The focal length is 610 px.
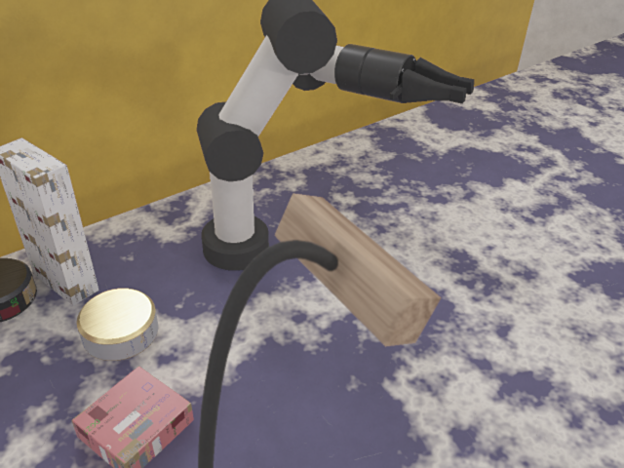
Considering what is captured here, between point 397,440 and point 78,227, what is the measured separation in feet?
1.368

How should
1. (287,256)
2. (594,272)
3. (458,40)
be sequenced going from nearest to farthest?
(287,256), (594,272), (458,40)

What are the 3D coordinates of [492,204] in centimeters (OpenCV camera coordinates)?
(27.4, -4.5, 92.9)

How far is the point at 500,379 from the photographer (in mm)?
667

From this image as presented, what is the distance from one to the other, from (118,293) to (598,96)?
3.361 ft

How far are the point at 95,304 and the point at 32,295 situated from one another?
0.099 m

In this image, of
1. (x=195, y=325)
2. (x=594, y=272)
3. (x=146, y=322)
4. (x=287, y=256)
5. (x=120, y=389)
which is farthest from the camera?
(x=594, y=272)

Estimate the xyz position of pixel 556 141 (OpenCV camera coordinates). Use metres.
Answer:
(0.433, -0.163, 1.086)

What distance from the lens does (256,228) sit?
0.809 m

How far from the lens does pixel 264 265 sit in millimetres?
253

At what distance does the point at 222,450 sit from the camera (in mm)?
590

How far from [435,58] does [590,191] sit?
2.534ft

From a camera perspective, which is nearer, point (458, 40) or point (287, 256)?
point (287, 256)

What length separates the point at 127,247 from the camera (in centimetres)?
82.6

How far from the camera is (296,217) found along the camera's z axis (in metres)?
0.303

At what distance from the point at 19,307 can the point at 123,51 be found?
0.551 meters

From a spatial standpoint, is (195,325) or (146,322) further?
(195,325)

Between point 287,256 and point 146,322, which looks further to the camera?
point 146,322

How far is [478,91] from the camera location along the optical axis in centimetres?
124.2

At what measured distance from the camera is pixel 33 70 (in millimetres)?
1007

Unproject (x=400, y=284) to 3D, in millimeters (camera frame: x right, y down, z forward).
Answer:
(38, 21, 261)

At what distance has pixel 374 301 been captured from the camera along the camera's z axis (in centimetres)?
26.4

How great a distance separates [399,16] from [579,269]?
0.867 m
